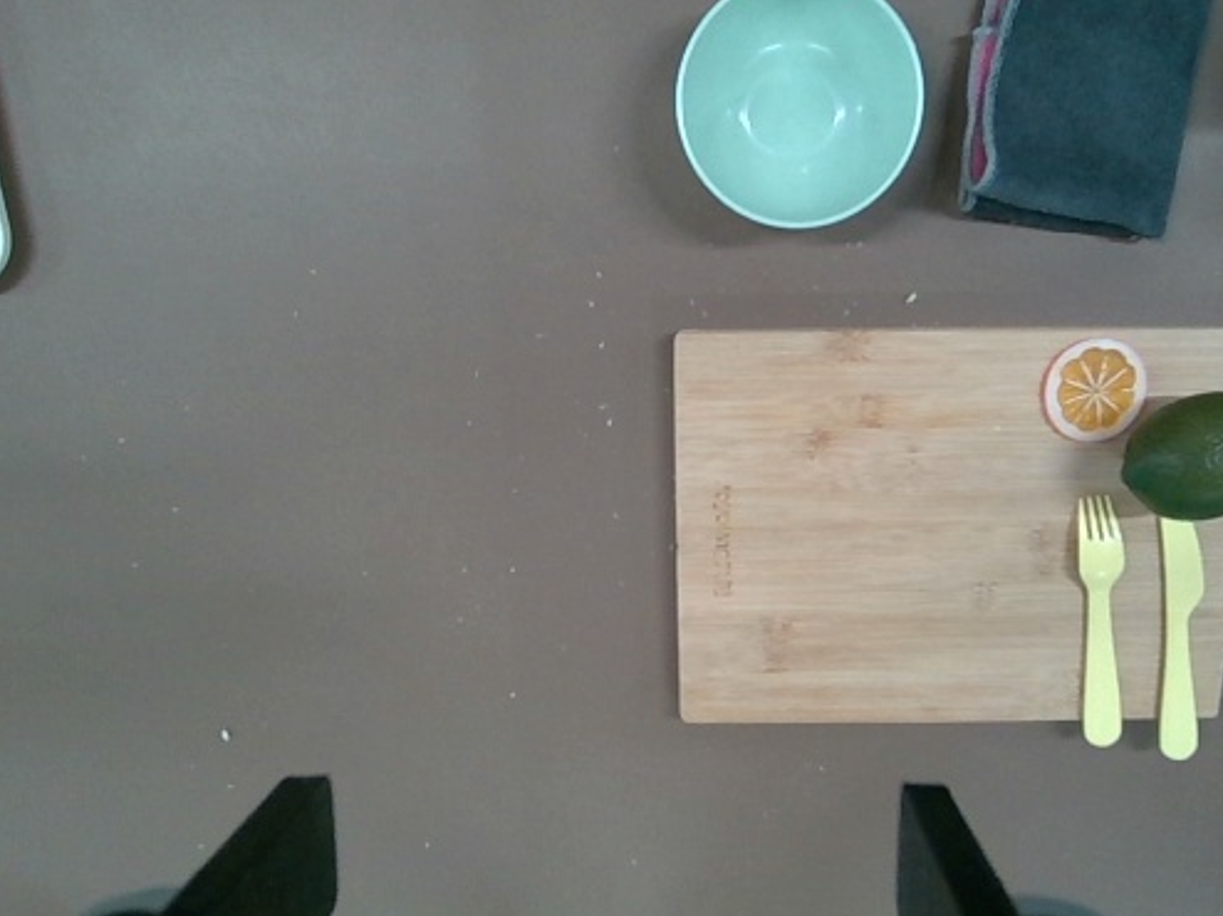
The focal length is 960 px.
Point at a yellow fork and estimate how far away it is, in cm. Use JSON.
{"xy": [1102, 652], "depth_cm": 56.5}
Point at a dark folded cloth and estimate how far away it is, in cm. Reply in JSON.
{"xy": [1093, 82], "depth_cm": 49.2}
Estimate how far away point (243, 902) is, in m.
0.119
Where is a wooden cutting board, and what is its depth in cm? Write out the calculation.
Position in the image: (956, 523)
Edge pixels: (969, 330), (969, 721)
Size in pixels = 721 - 330 = 391 px
Real size ≈ 23.7 cm
Depth = focal length * real size / size in pixels = 960 * 23.7 / 391 = 58.2 cm
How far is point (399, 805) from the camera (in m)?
0.619
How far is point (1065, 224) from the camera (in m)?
0.525
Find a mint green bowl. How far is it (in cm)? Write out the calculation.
Position in the image: (800, 100)
Edge pixels: (677, 99), (924, 99)
Size in pixels = 924 - 677 = 247 px
Real size ≈ 12.0 cm
Depth = focal length * real size / size in pixels = 960 * 12.0 / 247 = 46.6 cm
